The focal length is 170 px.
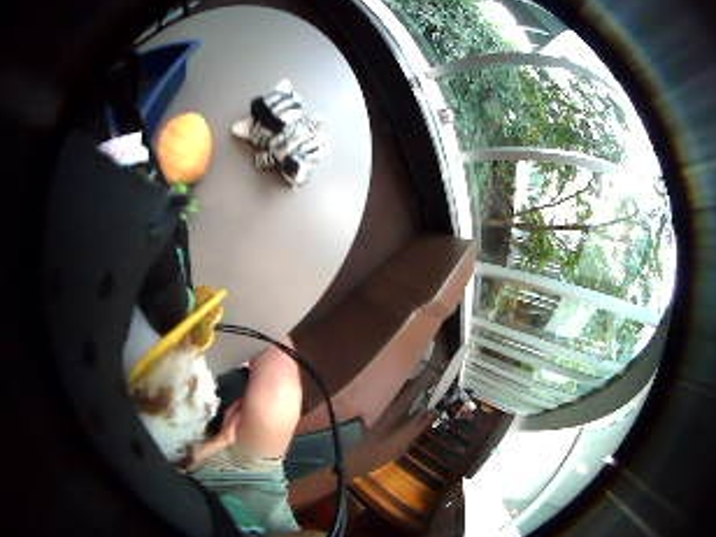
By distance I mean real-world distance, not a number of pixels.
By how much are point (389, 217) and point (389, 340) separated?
0.795m

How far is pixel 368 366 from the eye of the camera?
2.140 feet

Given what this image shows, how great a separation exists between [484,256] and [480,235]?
0.272 metres

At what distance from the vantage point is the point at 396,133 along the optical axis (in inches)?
41.68

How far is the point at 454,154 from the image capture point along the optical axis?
1046 millimetres

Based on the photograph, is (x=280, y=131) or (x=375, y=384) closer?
(x=280, y=131)

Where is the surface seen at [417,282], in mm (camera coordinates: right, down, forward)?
(318, 77, 916)

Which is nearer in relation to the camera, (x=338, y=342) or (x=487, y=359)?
(x=338, y=342)

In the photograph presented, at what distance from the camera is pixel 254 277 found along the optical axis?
295 mm

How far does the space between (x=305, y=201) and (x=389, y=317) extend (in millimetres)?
652

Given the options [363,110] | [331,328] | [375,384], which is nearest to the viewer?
[363,110]

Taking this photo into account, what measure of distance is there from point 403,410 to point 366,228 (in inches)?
117.04

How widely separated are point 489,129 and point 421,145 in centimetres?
51.3

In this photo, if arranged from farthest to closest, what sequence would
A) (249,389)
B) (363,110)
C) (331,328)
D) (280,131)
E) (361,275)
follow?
(361,275) → (331,328) → (363,110) → (249,389) → (280,131)

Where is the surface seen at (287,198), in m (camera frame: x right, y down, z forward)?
(-0.133, -0.129, 0.298)

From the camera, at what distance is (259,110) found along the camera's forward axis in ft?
0.557

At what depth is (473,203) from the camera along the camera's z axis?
130.4cm

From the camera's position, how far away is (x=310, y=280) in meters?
0.370

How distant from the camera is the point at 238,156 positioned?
0.222m

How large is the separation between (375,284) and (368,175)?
0.720 metres

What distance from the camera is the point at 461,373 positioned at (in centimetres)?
328.4

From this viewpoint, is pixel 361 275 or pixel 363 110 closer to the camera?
pixel 363 110

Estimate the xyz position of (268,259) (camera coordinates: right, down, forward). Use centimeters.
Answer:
(-16.6, -1.6, 30.5)
